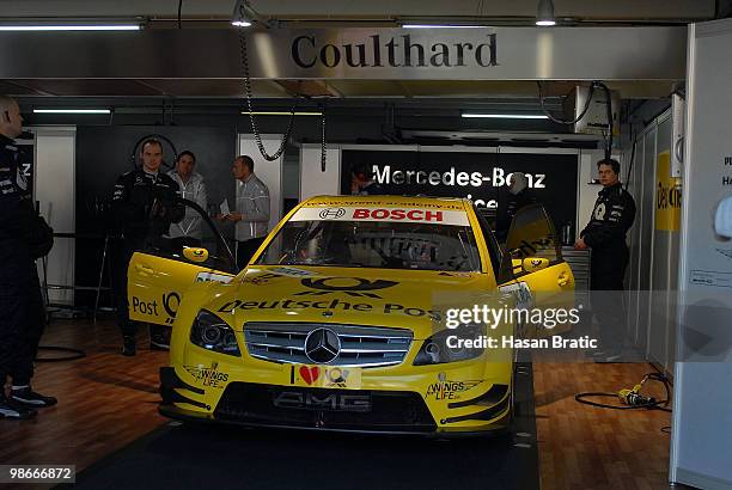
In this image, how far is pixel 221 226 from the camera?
471 inches

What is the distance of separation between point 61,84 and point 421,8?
439 centimetres

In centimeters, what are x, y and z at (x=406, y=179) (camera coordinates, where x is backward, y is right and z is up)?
(-1291, 50, 82)

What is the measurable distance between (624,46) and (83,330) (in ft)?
21.3

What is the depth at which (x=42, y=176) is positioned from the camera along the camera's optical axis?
12.4 meters

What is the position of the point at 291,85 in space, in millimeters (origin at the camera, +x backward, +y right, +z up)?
(-7895, -576, 1230)

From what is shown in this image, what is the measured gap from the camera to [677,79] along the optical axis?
678cm

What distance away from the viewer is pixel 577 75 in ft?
22.6

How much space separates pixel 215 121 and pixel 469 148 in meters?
10.9

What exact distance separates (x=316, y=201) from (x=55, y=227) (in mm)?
6510

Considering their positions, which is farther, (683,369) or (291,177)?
(291,177)

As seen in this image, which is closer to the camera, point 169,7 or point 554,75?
point 554,75

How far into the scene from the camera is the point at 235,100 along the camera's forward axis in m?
21.1

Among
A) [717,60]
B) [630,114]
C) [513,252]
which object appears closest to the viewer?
[717,60]

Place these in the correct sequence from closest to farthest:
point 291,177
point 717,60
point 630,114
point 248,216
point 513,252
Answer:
point 717,60 < point 513,252 < point 248,216 < point 630,114 < point 291,177

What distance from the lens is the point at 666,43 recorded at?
6.80 m

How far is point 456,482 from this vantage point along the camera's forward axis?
4648mm

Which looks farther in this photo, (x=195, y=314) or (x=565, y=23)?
(x=565, y=23)

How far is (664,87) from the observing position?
24.5ft

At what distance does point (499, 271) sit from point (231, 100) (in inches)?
625

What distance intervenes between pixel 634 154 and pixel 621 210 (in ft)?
8.54

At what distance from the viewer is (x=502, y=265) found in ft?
20.0

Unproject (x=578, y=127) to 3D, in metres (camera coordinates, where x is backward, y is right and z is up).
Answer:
(-7.68, 1.59, 0.88)
